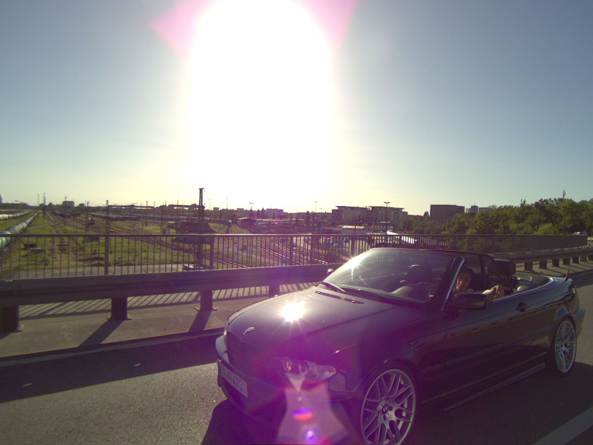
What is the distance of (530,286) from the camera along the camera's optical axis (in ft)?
11.9

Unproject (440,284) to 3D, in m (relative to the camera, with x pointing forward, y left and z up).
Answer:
(5.03, -1.93, -0.81)

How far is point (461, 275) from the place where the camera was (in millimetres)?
4882

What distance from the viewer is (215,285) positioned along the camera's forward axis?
19.2ft

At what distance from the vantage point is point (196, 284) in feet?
18.5

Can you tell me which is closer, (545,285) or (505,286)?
(545,285)

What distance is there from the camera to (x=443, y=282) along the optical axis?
16.7ft

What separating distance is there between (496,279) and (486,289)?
19 centimetres

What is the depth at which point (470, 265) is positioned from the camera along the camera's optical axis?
4914 millimetres

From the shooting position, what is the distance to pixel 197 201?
6491cm

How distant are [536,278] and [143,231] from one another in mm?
7274

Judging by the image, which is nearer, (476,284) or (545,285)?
(545,285)

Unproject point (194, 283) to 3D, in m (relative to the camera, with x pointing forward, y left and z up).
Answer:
(5.63, 1.61, -0.92)

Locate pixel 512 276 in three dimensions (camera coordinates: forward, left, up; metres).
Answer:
(4.35, -2.49, -0.60)

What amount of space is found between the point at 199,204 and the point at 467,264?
208 ft

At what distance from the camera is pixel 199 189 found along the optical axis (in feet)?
214

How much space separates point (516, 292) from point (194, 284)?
4.23 m

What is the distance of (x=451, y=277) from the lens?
4927mm

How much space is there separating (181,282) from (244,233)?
12.8ft

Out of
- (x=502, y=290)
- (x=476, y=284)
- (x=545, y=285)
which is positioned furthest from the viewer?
(x=476, y=284)

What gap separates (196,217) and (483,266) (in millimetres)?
63440

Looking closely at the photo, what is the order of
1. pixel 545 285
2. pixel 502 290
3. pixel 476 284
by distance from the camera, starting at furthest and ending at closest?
pixel 476 284 > pixel 502 290 > pixel 545 285
